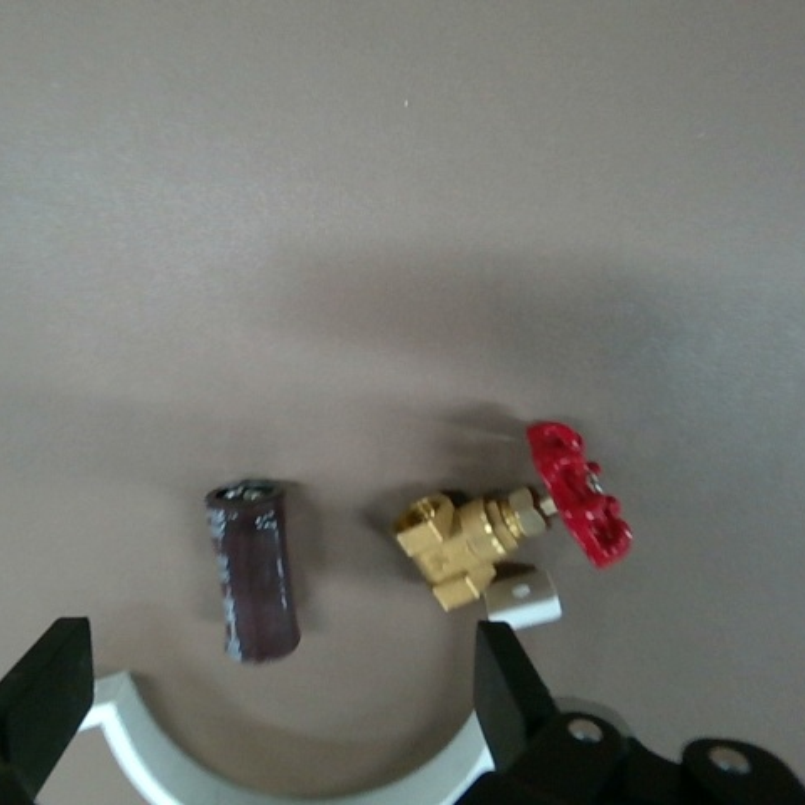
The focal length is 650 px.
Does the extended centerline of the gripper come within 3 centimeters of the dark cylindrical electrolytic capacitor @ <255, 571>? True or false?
True

